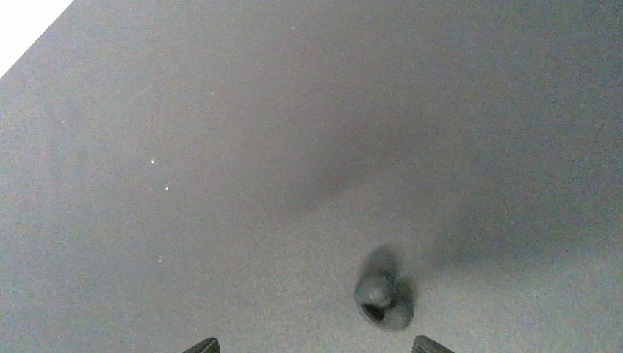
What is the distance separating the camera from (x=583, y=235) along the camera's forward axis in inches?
4.75

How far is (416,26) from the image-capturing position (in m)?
0.158

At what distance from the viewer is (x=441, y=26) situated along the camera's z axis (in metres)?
0.154

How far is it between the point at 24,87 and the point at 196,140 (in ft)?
0.769

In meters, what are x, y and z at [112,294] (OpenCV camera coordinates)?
(-0.134, 0.080, 0.216)

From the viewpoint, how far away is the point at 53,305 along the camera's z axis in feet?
0.785

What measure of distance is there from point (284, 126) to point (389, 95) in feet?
0.194

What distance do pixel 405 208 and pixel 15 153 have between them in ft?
1.154

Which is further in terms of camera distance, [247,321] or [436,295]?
[247,321]

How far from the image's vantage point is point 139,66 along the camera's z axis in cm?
23.9

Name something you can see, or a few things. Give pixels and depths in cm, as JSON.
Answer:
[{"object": "earbud", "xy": [383, 298], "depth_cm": 14.1}, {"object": "tabletop", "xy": [221, 147], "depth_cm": 19.6}]

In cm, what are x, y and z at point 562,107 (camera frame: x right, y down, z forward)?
(10.5, -2.9, 12.9)

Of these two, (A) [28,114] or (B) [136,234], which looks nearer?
(B) [136,234]

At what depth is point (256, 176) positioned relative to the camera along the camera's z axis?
0.182 meters

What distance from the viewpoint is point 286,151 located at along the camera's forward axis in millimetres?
177

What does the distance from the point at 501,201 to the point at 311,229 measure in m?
0.088

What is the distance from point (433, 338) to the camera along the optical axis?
0.136m

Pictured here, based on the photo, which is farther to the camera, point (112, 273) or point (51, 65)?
point (51, 65)
